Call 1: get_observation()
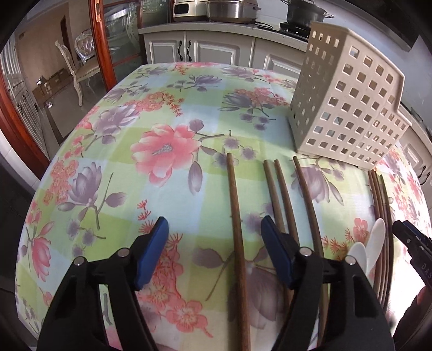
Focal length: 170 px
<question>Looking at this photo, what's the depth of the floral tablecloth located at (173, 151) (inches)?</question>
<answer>6.6 inches</answer>
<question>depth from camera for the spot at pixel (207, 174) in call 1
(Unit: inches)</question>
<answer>6.1 inches</answer>
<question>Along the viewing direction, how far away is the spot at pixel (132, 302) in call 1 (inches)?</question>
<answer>1.7 inches</answer>
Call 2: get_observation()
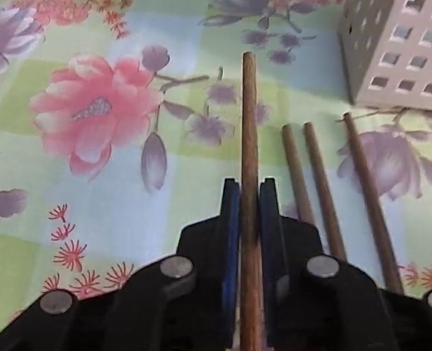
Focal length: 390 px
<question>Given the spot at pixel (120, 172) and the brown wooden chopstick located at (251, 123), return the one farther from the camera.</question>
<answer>the spot at pixel (120, 172)</answer>
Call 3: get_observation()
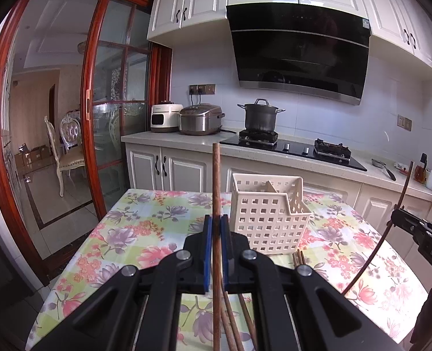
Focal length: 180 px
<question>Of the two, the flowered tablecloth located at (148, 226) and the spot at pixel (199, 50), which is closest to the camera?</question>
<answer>the flowered tablecloth located at (148, 226)</answer>
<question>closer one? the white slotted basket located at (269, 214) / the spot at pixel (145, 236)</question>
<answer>the white slotted basket located at (269, 214)</answer>
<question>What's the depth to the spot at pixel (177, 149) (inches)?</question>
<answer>39.5 inches</answer>
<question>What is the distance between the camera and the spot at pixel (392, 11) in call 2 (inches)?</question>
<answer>6.1 inches</answer>
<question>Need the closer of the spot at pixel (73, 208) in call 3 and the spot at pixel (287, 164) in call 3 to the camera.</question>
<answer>the spot at pixel (287, 164) in call 3</answer>
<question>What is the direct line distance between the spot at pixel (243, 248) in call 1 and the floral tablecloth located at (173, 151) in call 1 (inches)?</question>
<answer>4.6 inches</answer>
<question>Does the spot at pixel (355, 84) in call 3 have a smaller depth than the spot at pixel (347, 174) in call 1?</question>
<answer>no</answer>
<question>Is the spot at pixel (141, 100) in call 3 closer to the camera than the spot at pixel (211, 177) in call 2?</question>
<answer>no</answer>
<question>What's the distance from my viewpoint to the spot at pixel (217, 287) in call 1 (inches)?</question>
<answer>4.0 inches</answer>
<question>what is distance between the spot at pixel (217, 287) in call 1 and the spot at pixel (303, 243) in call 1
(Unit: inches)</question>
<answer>3.1 inches</answer>
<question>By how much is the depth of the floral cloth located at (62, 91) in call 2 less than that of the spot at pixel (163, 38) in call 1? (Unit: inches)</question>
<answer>18.7 inches</answer>
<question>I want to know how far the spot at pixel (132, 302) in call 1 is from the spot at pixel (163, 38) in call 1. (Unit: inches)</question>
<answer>43.9 inches</answer>
